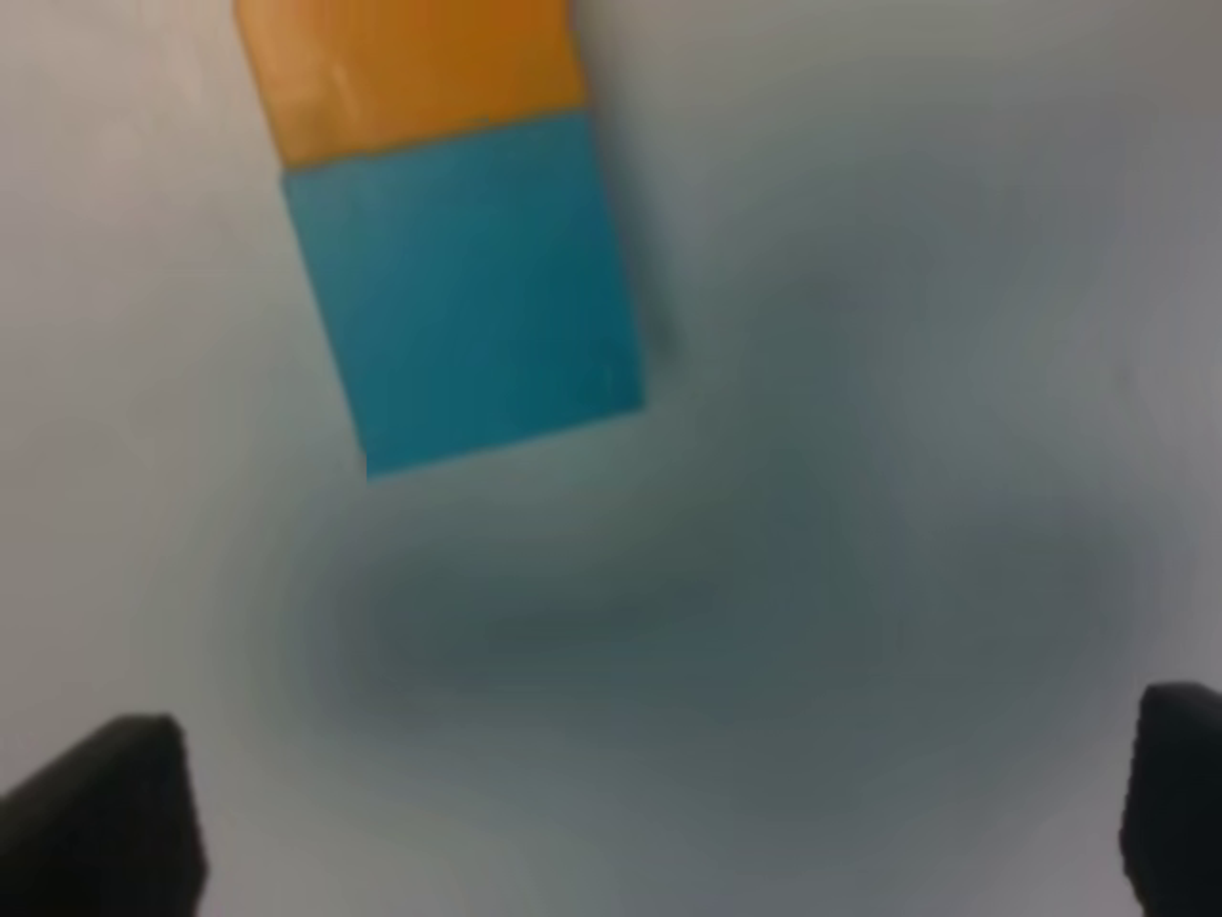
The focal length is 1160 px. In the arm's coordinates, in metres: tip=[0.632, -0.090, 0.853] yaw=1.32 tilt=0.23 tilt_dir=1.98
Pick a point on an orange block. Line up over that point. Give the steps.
Orange block: at (358, 75)
Spot straight below the gripper: (524, 506)
Offset right in the picture ≈ -0.025 m
Offset up in the picture ≈ 0.068 m
Picture right, in the arm's axes = (cos(yaw), sin(yaw)) = (cos(1.32), sin(1.32)) = (0.248, 0.969)
Picture up, in the arm's axes = (-sin(yaw), cos(yaw)) = (-0.969, 0.248)
Move = offset right * picture right + offset up * picture up = -0.025 * (0.248, 0.969) + 0.068 * (-0.969, 0.248) = (-0.072, -0.007) m
Target = tip + move = (0.632, -0.090) + (-0.072, -0.007) = (0.560, -0.097) m
Length of the move = sqrt((-0.072)^2 + (-0.007)^2) = 0.072 m
Lined up already (within 0.02 m)? 0.072 >= 0.02, so no
